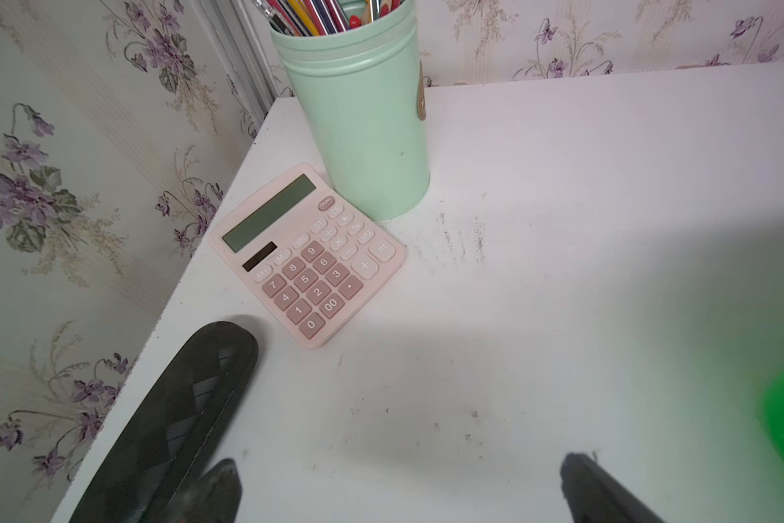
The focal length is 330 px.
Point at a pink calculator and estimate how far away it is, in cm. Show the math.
Pixel: (308, 253)
Edges: (257, 297), (351, 205)
Apparent size = sqrt((351 - 257)^2 + (297 - 205)^2) = 132 px
Physical size: about 11.3 cm
Distance = focal length * physical size / apparent size = 330 * 11.3 / 132 = 28.3 cm
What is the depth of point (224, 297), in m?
0.30
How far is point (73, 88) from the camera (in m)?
0.28
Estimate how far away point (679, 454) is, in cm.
19.7
